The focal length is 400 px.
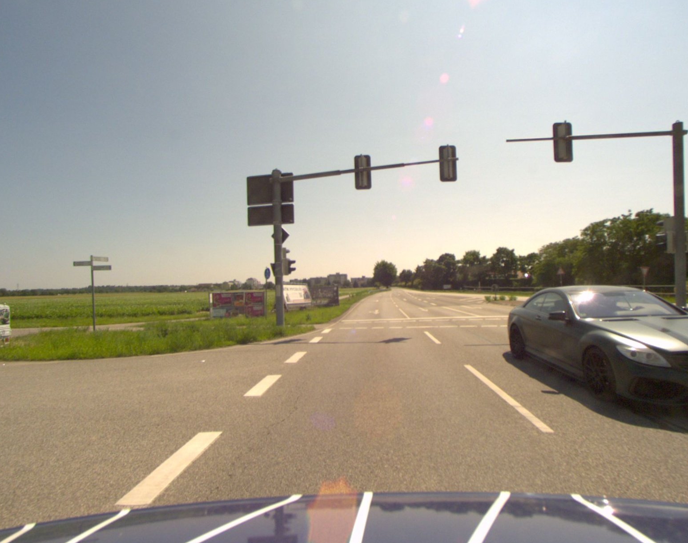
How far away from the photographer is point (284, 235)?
54.9ft

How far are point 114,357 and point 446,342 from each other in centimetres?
899

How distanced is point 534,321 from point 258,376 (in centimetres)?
527

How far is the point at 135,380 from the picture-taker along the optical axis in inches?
325

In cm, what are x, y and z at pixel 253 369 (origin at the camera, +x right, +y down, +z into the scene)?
(-192, 212, 878)

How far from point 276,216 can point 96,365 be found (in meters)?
8.32

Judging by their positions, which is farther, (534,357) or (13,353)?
(13,353)

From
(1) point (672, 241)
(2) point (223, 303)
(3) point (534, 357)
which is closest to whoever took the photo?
(3) point (534, 357)

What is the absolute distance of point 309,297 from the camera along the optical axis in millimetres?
32246

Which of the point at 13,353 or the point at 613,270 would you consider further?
the point at 613,270

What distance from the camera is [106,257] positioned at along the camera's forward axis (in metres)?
18.0

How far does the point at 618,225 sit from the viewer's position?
71.9 meters

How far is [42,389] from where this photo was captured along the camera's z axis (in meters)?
7.90

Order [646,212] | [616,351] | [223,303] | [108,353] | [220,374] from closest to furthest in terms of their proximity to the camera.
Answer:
[616,351] → [220,374] → [108,353] → [223,303] → [646,212]

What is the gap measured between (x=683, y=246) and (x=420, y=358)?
9.70m

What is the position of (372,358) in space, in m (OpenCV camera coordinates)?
(0.70, 2.04, 9.32)

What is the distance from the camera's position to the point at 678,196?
12057 mm

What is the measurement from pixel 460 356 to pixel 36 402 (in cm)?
802

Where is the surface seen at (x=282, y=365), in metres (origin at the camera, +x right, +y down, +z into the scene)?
(-1.35, 2.11, 9.02)

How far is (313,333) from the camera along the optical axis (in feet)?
51.7

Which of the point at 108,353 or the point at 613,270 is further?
the point at 613,270

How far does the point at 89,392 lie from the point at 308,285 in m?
25.4

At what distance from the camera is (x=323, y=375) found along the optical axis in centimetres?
788
